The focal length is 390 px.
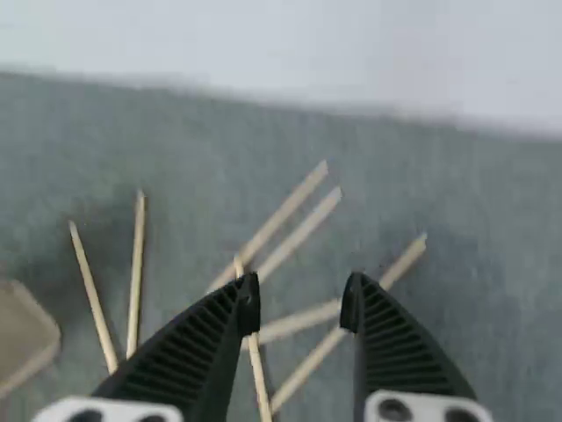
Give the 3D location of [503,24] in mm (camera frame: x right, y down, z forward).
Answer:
(172, -150, 318)

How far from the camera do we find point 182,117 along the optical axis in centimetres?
39.3

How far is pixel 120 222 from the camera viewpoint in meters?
0.324

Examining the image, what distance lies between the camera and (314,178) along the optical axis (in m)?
0.361

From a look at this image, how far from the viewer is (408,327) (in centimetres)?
9.9

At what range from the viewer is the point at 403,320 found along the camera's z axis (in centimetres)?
10.2

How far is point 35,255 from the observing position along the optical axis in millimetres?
306

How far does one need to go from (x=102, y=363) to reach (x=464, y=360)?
0.256m

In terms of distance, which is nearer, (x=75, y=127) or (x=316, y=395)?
(x=316, y=395)

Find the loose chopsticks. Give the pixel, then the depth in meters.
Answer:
[298,236], 0.327 meters

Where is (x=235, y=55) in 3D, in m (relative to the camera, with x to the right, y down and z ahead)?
(-0.052, -0.154, 0.392)

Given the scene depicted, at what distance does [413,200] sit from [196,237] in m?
0.193

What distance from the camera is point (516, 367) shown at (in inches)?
11.41

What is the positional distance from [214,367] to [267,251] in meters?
0.229

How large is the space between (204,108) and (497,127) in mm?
298

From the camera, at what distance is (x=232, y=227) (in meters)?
0.328

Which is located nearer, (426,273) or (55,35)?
(426,273)
